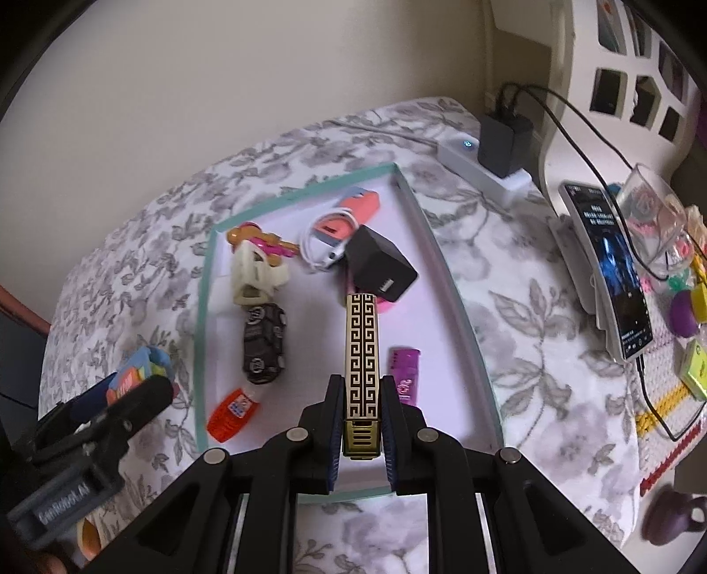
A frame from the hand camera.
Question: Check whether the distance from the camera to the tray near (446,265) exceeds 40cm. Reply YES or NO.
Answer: NO

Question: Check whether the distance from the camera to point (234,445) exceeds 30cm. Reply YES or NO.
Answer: NO

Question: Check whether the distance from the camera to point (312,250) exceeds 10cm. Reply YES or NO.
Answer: YES

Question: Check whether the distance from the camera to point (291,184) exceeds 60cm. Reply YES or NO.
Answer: NO

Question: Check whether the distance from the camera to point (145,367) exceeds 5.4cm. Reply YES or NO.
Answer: YES

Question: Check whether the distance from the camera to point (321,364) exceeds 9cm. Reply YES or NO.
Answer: YES

